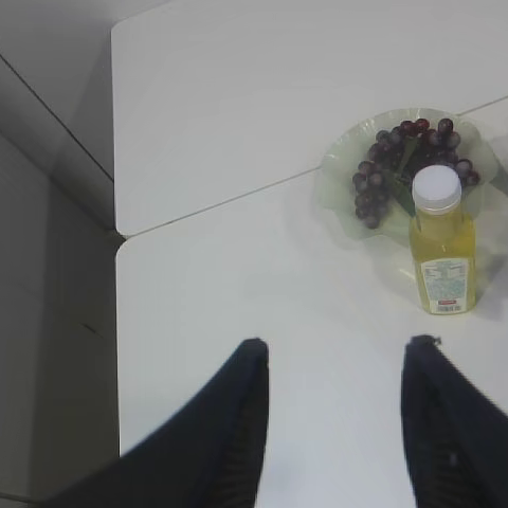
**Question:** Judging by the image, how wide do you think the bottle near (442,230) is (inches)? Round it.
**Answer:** 2 inches

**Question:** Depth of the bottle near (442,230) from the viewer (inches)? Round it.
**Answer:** 18 inches

